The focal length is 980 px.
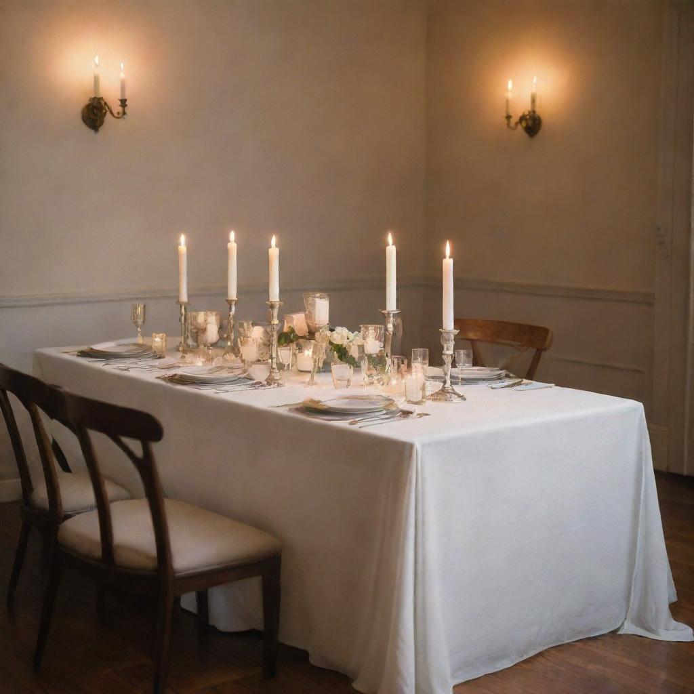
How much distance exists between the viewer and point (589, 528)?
2.82 m

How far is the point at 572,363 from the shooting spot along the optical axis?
5410 millimetres

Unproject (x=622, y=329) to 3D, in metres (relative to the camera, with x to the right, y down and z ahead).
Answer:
(1.45, -0.09, 5.15)

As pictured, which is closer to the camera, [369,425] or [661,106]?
[369,425]

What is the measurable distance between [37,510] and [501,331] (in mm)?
1986

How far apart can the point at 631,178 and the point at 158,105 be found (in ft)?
7.99

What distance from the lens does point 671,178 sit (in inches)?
190

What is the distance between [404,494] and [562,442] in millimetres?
580

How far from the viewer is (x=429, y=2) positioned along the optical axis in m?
6.02

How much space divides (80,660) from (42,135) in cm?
262

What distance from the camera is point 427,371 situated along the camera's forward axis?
3.48 m

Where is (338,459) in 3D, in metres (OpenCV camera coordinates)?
(-0.02, 0.30, 2.58)

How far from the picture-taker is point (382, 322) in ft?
20.2

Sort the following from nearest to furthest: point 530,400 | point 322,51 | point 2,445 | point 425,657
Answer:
point 425,657
point 530,400
point 2,445
point 322,51

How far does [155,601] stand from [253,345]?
0.93 meters

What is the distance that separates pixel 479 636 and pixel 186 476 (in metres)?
1.05

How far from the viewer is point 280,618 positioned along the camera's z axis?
284cm

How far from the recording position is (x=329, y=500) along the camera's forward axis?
2.62 metres

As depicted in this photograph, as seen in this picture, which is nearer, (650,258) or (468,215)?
(650,258)

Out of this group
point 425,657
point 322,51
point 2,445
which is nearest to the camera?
point 425,657

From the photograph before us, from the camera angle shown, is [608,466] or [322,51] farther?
[322,51]

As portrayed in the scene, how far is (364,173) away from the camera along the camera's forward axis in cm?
587

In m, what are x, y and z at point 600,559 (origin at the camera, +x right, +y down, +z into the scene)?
(0.74, 0.62, 2.87)
